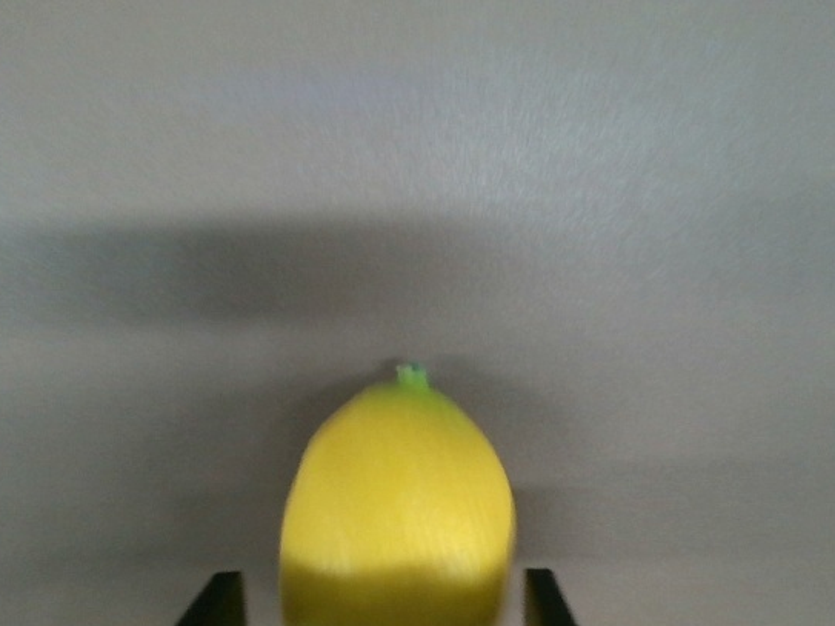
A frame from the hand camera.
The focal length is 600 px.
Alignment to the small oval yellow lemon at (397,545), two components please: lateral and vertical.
Move the gripper 0.5 cm to the right and 2.1 cm up.
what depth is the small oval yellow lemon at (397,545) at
Roughly 14.1 cm from the viewpoint.
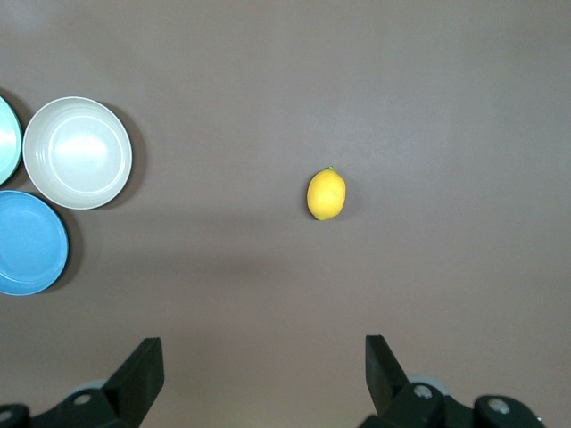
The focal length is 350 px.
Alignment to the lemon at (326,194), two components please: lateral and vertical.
Move the gripper 7.8 cm to the right and 4.6 cm up.
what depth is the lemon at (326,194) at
Roughly 56.8 cm from the viewpoint.
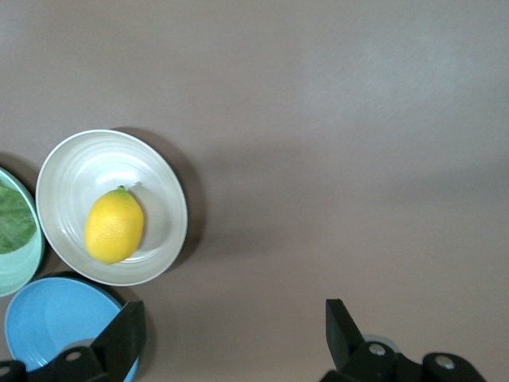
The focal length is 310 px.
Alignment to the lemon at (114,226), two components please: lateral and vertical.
Move the gripper 14.5 cm to the left and 0.1 cm up.
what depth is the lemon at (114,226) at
Roughly 34.0 cm from the viewpoint.
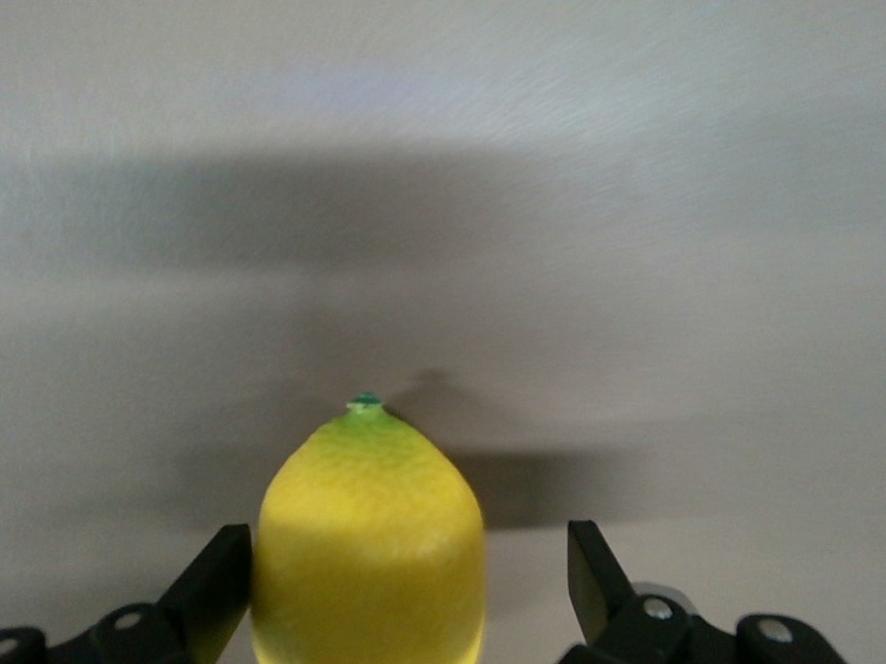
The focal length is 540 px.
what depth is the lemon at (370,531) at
Roughly 11.6 cm from the viewpoint.
